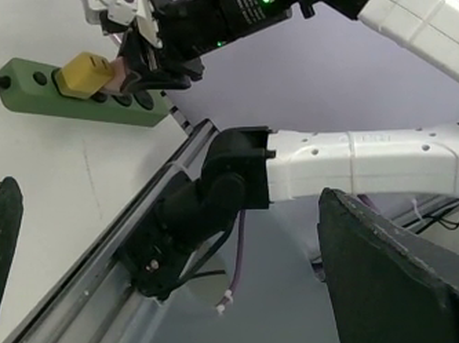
Input: Should an alarm that triggers when the yellow plug is right of the gripper in the camera view stay silent?
a. no
b. yes
Output: b
Input: Would turning the camera left swing it toward or away from the green socket block at pixel [33, 94]?
a. toward
b. away from
Output: a
